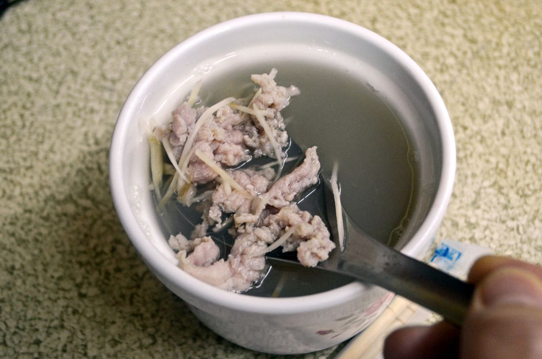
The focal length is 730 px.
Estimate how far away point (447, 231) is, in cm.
32.5
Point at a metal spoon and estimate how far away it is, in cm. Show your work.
Pixel: (390, 268)
Edges: (269, 255), (467, 309)
Apparent span = sqrt((467 - 269)^2 + (309 - 255)^2) = 205 px
Real span ≈ 6.1 cm
Distance from the camera = focal length * real span / apparent span = 730 * 6.1 / 205 = 21.7 cm
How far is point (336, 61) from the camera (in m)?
0.291
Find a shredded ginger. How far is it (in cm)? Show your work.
Pixel: (338, 206)
Edges: (334, 164), (341, 251)
Apparent span = sqrt((341 - 334)^2 + (251 - 164)^2) = 87 px
Real span ≈ 3.0 cm
Distance from the camera = focal length * real span / apparent span = 730 * 3.0 / 87 = 25.2 cm
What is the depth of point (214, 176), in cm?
26.2
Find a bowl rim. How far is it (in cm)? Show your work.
Pixel: (269, 302)
Edges: (122, 226), (448, 115)
Apparent span = sqrt((448 - 122)^2 + (226 - 115)^2) = 344 px
Real span ≈ 11.2 cm
Distance from the camera = focal length * real span / apparent span = 730 * 11.2 / 344 = 23.8 cm
